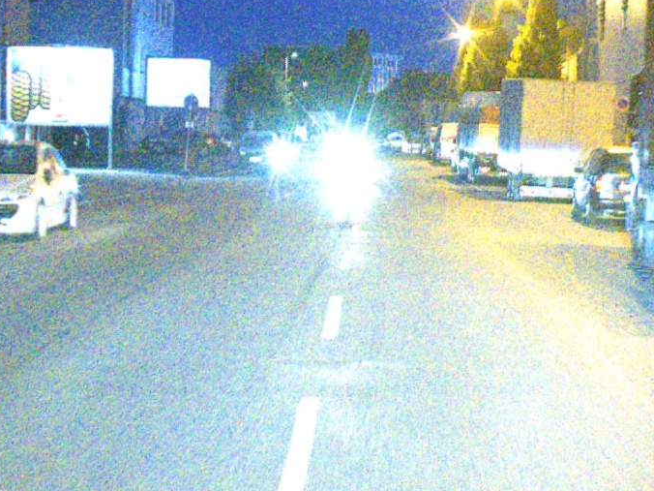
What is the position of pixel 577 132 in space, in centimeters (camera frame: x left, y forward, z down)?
(-685, 4244, -295)

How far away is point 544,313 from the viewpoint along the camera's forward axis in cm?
1429

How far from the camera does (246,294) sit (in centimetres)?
1558

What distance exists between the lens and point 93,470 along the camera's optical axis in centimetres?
725

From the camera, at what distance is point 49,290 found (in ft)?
53.5

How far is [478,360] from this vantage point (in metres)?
11.0

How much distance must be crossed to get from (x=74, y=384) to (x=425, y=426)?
2.48m

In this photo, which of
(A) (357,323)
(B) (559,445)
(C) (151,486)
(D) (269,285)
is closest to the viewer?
(C) (151,486)

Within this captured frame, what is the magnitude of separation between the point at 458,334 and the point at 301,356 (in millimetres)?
1926

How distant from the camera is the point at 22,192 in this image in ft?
75.2

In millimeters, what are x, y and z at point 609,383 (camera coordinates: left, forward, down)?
(-1817, 10012, 843)

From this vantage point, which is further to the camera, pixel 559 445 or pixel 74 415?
pixel 74 415

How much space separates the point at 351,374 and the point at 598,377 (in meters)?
1.62

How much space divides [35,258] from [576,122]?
2439 centimetres

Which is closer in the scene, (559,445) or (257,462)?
(257,462)

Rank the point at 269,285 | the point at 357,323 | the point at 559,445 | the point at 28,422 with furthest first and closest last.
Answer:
1. the point at 269,285
2. the point at 357,323
3. the point at 28,422
4. the point at 559,445

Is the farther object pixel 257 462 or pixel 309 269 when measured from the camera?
pixel 309 269

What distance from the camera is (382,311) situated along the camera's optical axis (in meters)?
14.2

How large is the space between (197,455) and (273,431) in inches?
29.0

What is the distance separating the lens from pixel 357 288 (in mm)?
16175

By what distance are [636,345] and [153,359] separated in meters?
3.72

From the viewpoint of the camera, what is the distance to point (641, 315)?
1425 cm

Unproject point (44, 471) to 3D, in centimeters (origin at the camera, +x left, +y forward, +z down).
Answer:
(128, 730, 97)
